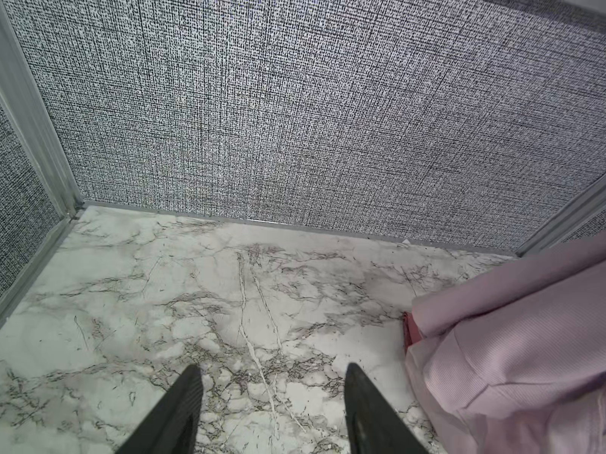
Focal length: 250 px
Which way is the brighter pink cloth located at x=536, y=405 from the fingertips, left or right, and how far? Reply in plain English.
Seen from the wrist camera, the brighter pink cloth located at x=536, y=405 is offset from the fingertips by 28.2 centimetres to the right.
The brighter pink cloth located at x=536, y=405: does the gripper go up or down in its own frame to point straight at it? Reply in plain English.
For pointing at the brighter pink cloth located at x=536, y=405, the required vertical shift in the tool frame is down.
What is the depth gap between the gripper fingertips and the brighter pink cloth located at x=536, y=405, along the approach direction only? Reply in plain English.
The gripper's remaining advance to be level with the brighter pink cloth located at x=536, y=405 is 9.7 centimetres.
